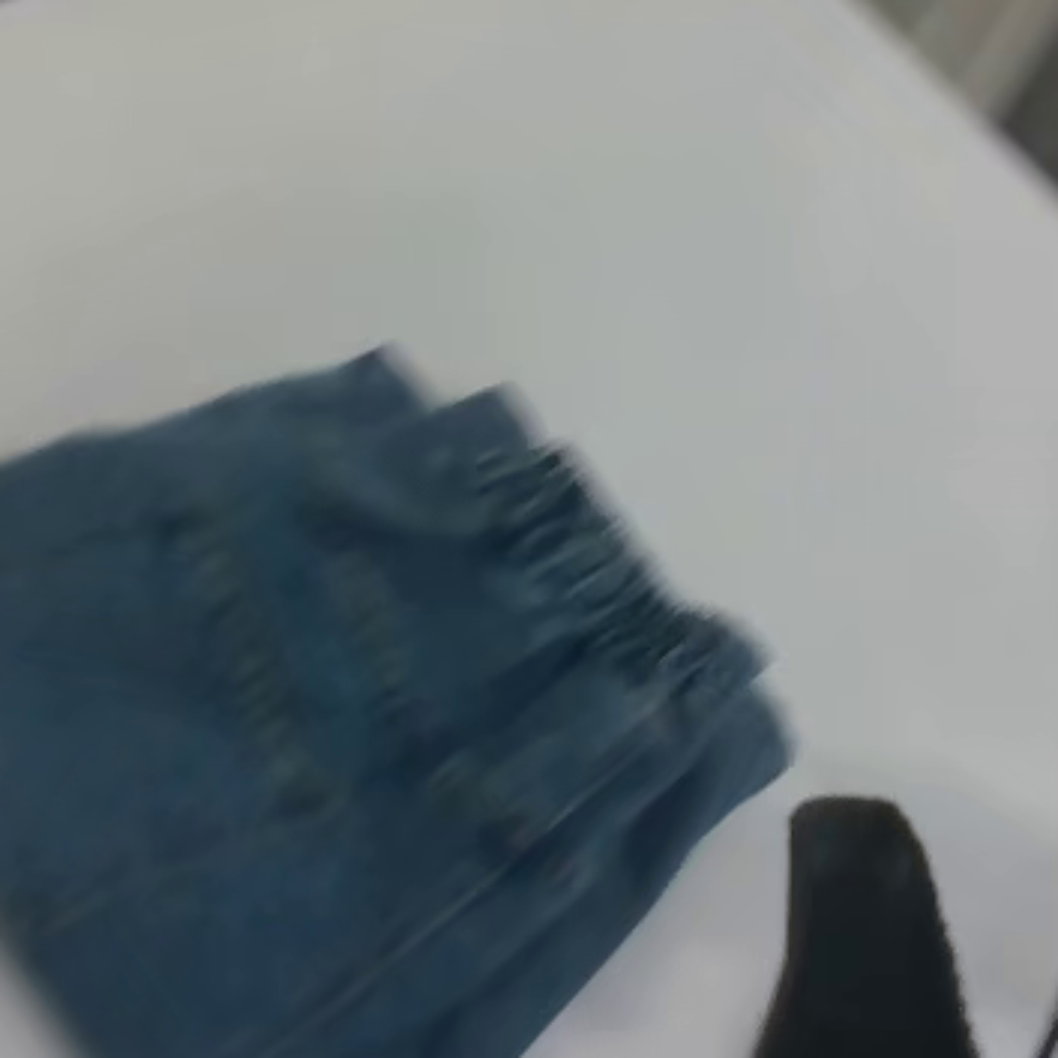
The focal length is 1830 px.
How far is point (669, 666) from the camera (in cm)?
66.1
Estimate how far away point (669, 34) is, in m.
0.92
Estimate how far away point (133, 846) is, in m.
0.57
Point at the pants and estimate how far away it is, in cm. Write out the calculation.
Pixel: (274, 744)
Edges: (122, 430), (540, 1029)
Apparent size = sqrt((540 - 122)**2 + (1029 - 430)**2) = 730 px
Actual size ~ 24.5 cm
Distance from the camera = focal length * actual size / apparent size = 1830 * 24.5 / 730 = 61.4 cm
